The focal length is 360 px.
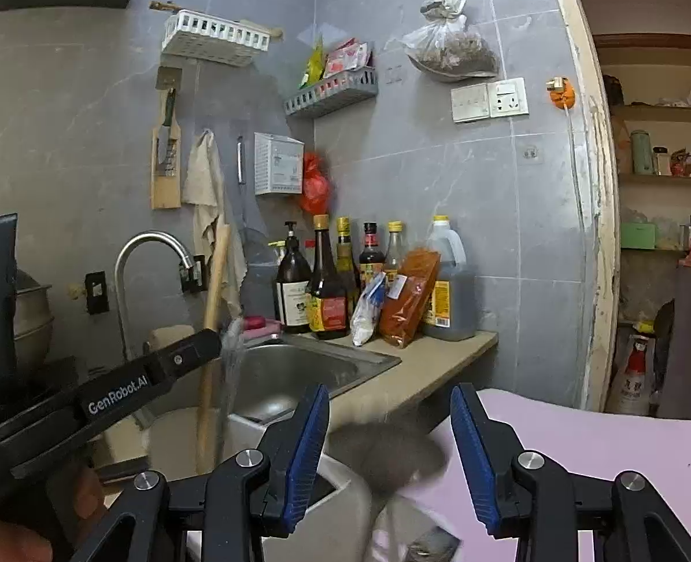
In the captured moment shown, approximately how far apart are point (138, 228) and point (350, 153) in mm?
573

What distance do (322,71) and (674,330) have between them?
5.040 ft

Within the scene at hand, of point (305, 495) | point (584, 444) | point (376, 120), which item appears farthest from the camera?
point (376, 120)

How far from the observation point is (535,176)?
0.611 m

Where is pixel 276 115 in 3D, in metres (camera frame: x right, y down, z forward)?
(-0.201, -0.461, 0.908)

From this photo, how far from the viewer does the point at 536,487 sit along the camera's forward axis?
59 mm

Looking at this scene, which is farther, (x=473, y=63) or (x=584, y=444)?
(x=473, y=63)

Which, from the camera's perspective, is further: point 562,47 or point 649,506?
point 562,47

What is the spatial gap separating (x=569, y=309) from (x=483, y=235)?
23.8 centimetres

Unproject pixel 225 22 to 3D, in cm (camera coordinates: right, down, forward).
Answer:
(-29.3, -59.2, 62.8)

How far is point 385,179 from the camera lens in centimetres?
85.9

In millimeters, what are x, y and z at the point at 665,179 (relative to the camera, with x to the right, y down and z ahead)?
(1604, -561, 1210)

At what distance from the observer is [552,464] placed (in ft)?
0.214

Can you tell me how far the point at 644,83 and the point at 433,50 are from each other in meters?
1.649

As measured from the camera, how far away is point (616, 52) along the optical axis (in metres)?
1.222

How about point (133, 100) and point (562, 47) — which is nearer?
point (562, 47)

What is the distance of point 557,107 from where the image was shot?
553mm

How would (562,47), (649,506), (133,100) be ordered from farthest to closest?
(133,100)
(562,47)
(649,506)

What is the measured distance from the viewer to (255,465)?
74 millimetres

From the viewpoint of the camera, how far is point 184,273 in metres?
0.753

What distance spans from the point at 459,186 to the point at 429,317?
0.957 feet

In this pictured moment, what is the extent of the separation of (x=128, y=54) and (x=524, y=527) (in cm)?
95.3

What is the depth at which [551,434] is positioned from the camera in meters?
0.304
